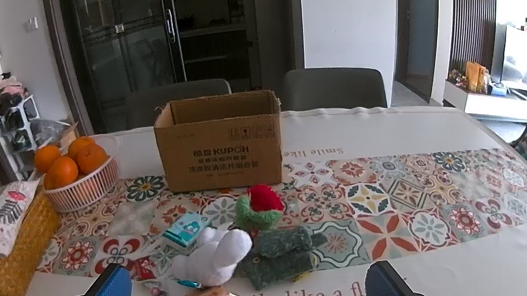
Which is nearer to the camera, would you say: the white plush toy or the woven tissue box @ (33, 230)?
Of the woven tissue box @ (33, 230) and the white plush toy, the one nearer the lens is the white plush toy.
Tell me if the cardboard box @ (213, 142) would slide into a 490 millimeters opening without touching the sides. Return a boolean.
true
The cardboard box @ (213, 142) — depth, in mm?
The cardboard box @ (213, 142) lies at roughly 508 millimeters from the camera.
